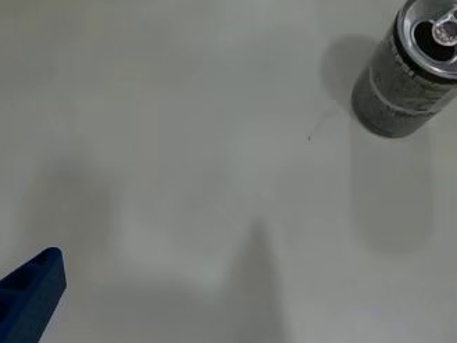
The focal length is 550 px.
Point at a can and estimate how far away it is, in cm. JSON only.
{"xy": [435, 46], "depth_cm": 26.7}
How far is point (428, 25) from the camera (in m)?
0.270
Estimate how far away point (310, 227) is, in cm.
33.1
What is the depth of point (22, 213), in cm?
31.8
